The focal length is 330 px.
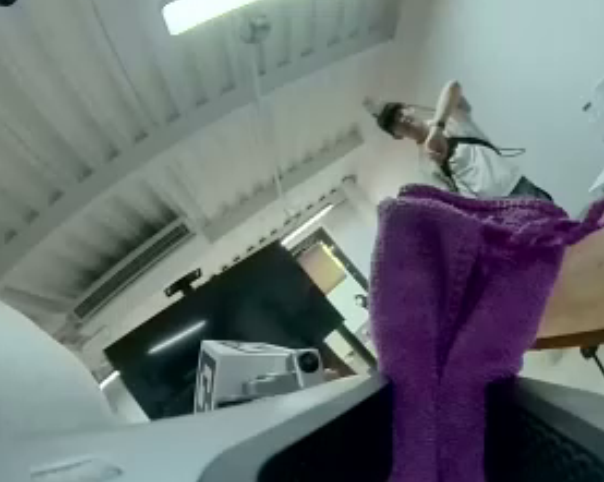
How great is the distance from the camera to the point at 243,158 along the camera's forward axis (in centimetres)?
367.8

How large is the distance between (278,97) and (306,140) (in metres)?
1.032

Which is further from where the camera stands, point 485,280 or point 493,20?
point 493,20

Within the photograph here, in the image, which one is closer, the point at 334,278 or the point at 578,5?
the point at 578,5

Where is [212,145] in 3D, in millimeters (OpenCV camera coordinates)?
(-868, -876, 3227)

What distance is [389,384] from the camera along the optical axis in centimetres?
9.5

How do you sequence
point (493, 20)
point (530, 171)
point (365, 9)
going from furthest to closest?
1. point (365, 9)
2. point (530, 171)
3. point (493, 20)

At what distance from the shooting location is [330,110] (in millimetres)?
3793

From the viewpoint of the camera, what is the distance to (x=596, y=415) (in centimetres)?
5.1

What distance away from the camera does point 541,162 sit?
2.121 m

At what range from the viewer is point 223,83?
265.8cm

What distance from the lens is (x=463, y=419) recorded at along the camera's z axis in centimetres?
8.7

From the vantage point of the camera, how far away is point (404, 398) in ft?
0.312

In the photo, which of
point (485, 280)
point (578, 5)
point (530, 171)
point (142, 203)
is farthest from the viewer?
point (142, 203)

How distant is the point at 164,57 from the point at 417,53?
2.158 m

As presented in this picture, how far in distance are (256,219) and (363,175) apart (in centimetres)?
166.1

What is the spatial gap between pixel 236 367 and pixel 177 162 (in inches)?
125.47

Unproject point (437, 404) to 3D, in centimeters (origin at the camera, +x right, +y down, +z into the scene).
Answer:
(3.8, 5.2, 9.0)

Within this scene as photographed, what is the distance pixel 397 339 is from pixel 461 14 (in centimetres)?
287.9

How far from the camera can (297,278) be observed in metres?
2.373

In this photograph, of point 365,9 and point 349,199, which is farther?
point 349,199

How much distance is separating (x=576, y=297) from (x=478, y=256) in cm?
55.6

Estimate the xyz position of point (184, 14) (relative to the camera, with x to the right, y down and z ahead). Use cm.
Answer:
(-66.3, -107.1, 152.2)
